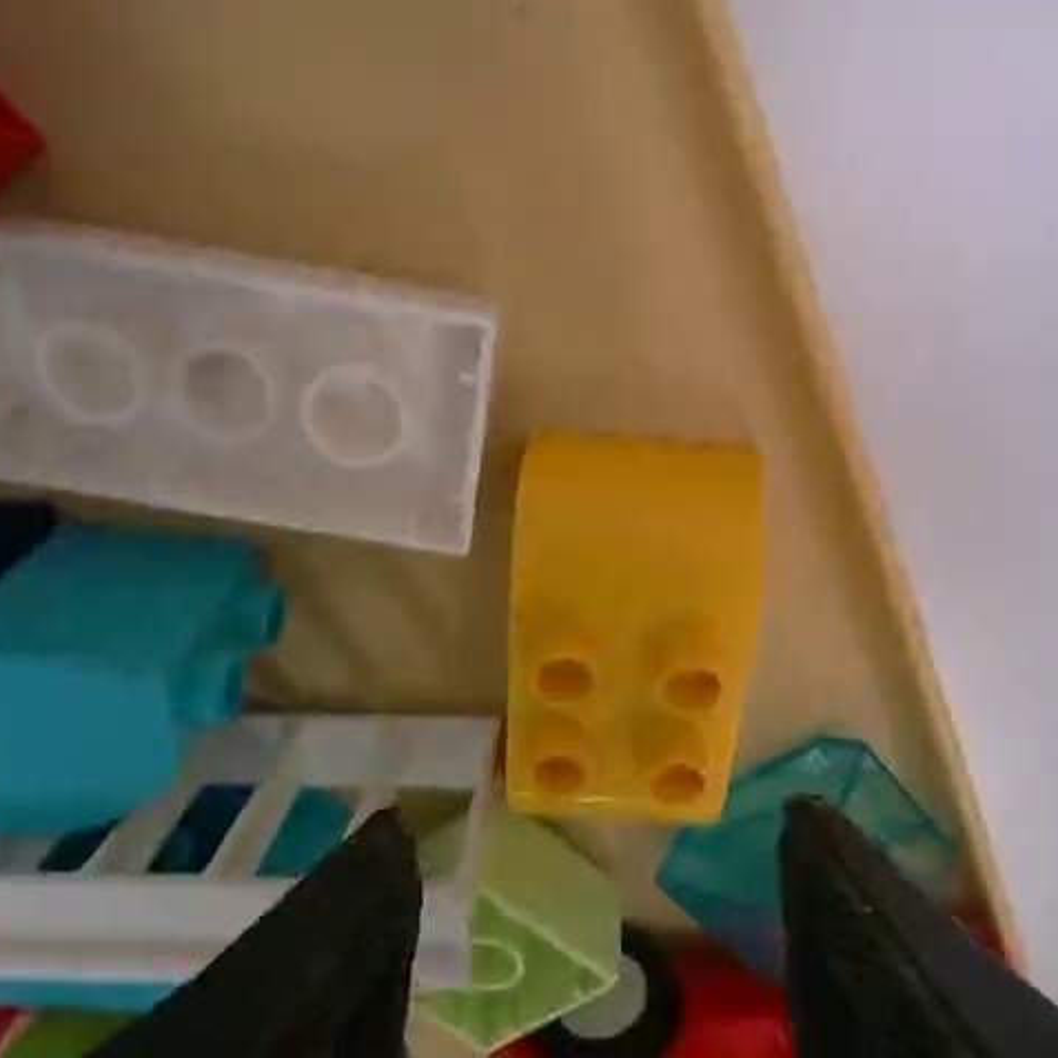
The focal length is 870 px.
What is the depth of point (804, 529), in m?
0.127
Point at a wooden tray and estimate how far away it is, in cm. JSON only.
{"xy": [551, 154], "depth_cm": 10.3}
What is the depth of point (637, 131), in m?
0.102
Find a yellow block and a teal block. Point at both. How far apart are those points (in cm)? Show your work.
Yellow block: at (639, 535), depth ≈ 10.9 cm
Teal block: at (78, 679), depth ≈ 10.3 cm
Offset across the image ≈ 7.0 cm
Depth offset = 10.9 - 10.3 = 0.6 cm
Distance = √(offset across the image² + depth offset²) = √(7.0² + 0.6²) = 7.0 cm
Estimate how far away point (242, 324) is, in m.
0.102
